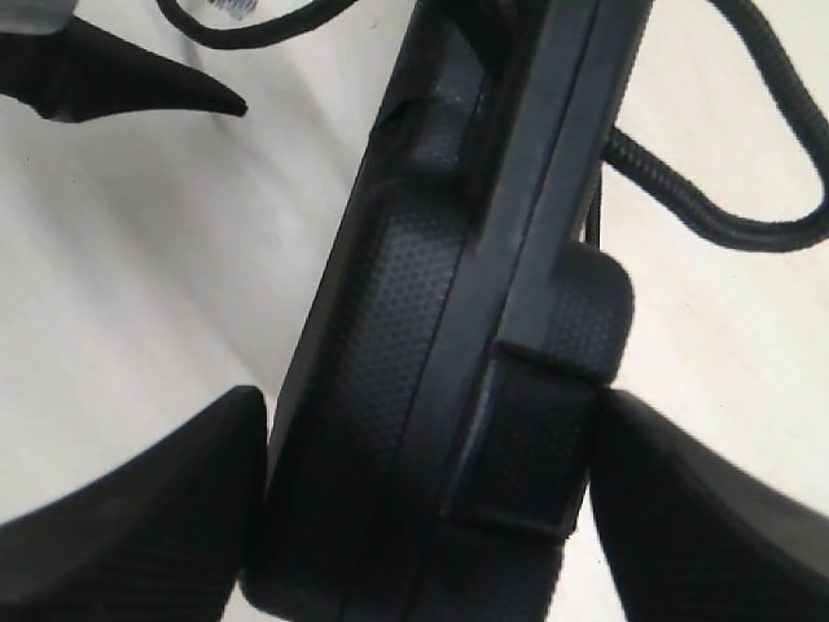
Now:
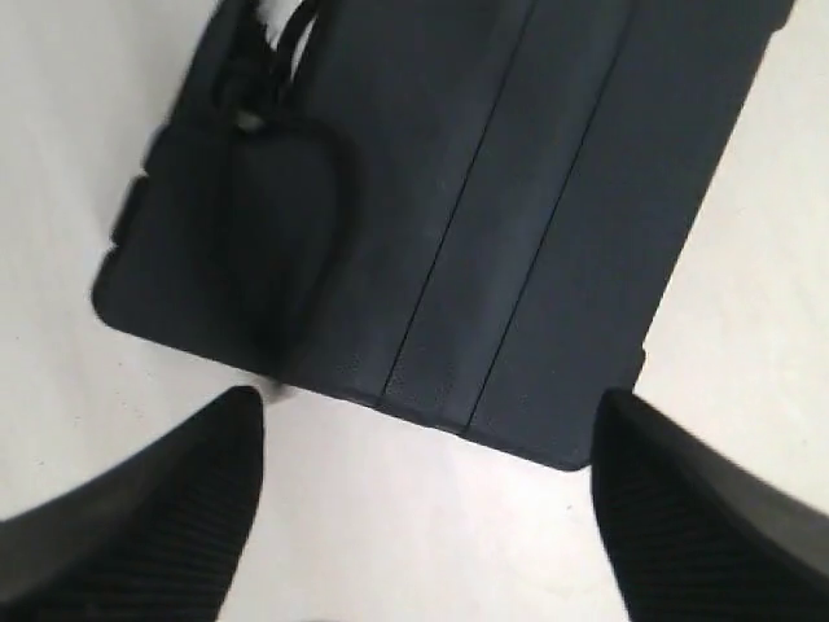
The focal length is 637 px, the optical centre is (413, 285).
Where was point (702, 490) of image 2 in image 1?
on the gripper
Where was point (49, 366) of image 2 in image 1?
out of view
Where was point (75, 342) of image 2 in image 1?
out of view
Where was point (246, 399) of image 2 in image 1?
on the gripper
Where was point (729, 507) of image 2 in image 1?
on the gripper
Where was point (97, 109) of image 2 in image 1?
out of view
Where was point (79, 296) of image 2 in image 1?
out of view
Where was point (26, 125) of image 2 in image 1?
out of view
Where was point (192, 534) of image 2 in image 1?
on the gripper
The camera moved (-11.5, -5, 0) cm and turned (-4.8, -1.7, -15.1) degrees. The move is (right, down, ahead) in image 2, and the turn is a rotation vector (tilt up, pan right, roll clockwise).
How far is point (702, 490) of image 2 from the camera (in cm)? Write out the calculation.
Match in image 1: it moves with the camera, so can't triangulate
Estimated depth ~ 8.0 cm
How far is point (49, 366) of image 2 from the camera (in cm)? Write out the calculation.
Match in image 1: out of view, so can't triangulate
Estimated depth ~ 29.6 cm
